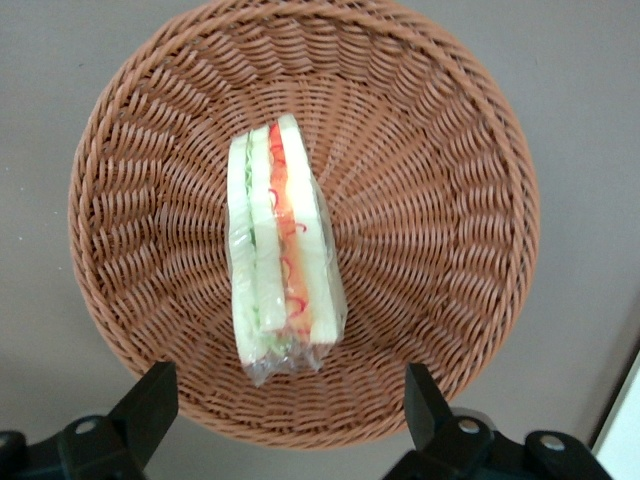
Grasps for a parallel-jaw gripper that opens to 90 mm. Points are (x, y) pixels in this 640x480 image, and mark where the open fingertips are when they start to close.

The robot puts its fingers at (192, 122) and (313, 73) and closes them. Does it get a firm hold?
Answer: No

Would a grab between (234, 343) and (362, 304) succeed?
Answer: Yes

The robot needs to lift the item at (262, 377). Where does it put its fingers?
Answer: [[218, 288], [343, 245]]

